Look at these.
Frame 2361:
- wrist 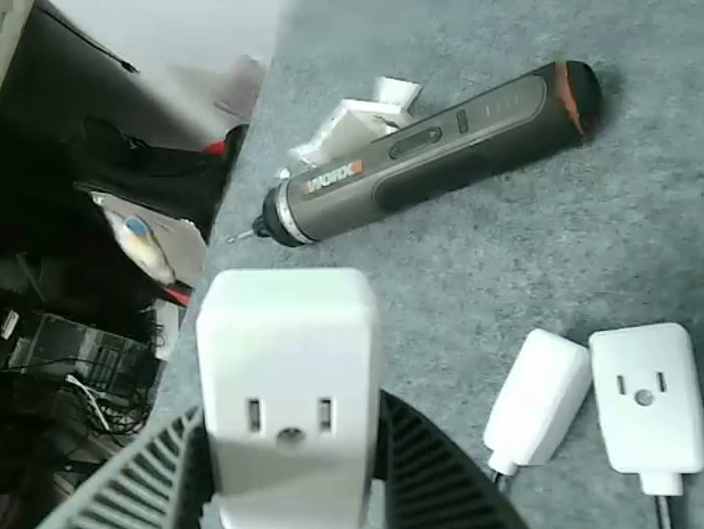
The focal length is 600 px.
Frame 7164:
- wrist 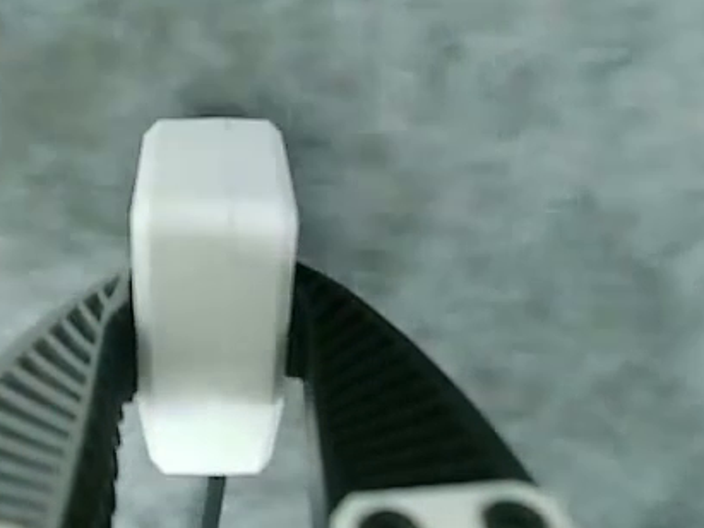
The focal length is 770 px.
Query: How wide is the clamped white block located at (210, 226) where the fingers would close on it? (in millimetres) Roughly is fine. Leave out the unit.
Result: 22
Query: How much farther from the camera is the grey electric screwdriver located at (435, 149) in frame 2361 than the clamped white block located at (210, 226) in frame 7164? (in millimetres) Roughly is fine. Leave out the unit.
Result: 171
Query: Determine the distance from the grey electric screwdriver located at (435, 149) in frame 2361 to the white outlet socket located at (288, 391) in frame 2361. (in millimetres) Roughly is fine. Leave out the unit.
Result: 200
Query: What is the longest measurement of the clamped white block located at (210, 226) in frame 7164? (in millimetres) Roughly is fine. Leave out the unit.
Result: 57
